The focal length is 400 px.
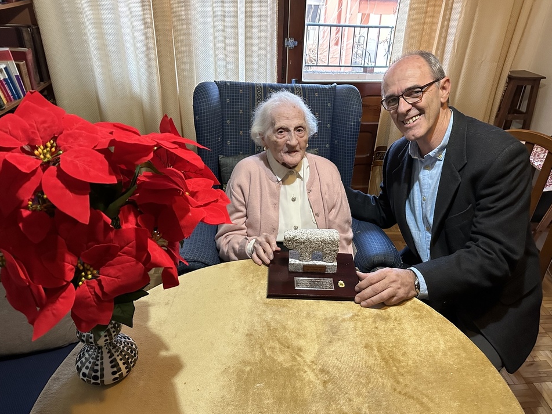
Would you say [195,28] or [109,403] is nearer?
[109,403]

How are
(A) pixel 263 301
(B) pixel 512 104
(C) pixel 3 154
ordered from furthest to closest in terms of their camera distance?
1. (B) pixel 512 104
2. (A) pixel 263 301
3. (C) pixel 3 154

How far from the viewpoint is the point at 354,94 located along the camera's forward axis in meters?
2.08

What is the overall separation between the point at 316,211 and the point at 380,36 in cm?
162

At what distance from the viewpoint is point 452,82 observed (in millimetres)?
2734

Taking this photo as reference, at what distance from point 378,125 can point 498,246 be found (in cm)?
176

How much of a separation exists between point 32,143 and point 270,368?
0.71 meters

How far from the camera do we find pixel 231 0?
231cm

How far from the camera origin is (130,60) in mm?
2404

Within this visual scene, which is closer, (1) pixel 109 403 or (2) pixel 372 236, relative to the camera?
(1) pixel 109 403

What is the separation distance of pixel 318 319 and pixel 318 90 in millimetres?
1340

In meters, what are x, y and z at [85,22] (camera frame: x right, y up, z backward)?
(-1.08, 1.04, -2.26)

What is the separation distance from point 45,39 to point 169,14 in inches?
27.8

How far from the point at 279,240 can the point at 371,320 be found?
65cm

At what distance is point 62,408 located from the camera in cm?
87

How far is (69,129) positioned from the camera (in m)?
0.64

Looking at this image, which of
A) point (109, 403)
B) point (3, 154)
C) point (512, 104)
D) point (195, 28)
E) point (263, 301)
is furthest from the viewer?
point (512, 104)

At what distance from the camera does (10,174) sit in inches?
21.7

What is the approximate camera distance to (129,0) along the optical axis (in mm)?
2251

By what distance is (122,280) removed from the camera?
0.64 m

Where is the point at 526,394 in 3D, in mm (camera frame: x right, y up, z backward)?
(1119, -839, -1771)

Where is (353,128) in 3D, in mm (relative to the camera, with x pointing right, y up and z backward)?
(401, 410, -2068)

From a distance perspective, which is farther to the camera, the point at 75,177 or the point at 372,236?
the point at 372,236
